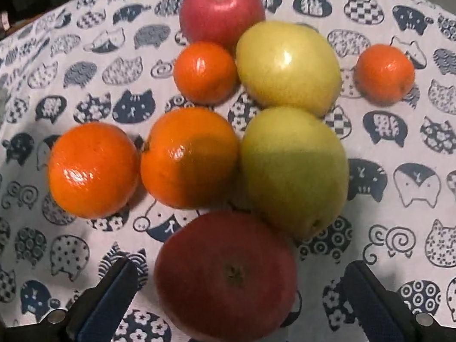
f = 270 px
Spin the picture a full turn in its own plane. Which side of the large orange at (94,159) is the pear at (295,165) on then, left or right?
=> right
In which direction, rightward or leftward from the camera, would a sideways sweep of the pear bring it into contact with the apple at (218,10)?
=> leftward
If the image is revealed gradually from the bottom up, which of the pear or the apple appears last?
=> the apple
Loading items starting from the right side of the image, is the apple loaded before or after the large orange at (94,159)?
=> before
